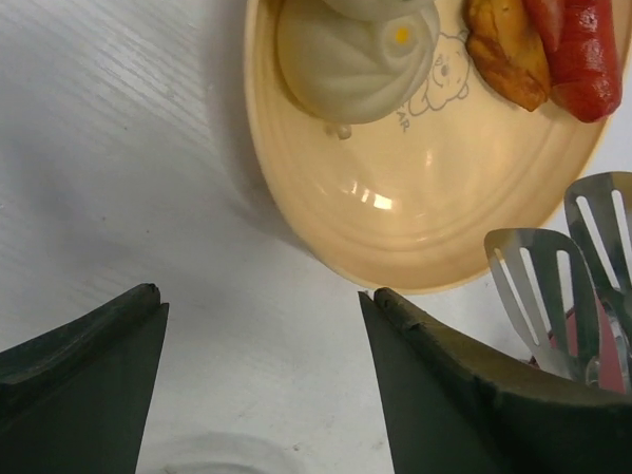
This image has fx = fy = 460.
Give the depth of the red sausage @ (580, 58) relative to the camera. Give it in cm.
21.1 centimeters
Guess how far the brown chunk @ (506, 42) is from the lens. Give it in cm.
20.1 centimeters
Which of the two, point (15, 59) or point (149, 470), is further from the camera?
point (149, 470)
